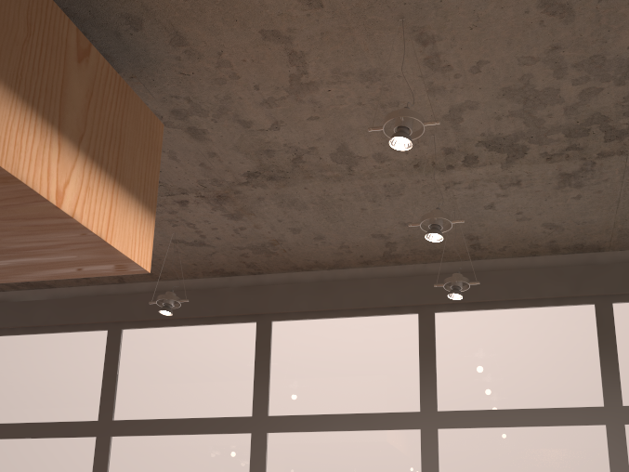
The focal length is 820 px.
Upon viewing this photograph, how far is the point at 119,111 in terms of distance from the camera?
273 centimetres

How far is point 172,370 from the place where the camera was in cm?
518

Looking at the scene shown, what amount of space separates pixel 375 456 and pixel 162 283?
5.99ft

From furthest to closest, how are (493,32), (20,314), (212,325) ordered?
(20,314), (212,325), (493,32)

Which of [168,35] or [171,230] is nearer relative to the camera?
[168,35]

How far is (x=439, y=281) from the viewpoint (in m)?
4.88

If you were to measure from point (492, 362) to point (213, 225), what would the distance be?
5.81ft

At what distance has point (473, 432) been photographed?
14.9 ft

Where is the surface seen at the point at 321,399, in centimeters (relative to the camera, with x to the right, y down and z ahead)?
(4, 98, 485)

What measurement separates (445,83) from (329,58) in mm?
463

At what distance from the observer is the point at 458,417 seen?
459cm

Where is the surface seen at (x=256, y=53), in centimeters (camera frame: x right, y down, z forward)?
(-20, -65, 297)

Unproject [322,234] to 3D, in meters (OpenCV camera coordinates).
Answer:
(0.05, -0.01, 4.59)

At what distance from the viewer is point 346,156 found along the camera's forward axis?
3.69m

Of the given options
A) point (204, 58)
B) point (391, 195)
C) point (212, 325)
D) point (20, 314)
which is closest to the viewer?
point (204, 58)

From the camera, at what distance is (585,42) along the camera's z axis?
112 inches

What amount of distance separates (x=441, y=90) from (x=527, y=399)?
2.14 meters

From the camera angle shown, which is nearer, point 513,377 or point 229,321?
point 513,377

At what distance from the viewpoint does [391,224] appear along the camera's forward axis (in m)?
4.42

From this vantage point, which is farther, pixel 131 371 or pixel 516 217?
pixel 131 371

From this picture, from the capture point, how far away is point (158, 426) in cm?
505

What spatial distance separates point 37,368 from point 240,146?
8.71 ft

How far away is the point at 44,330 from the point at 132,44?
10.2 ft
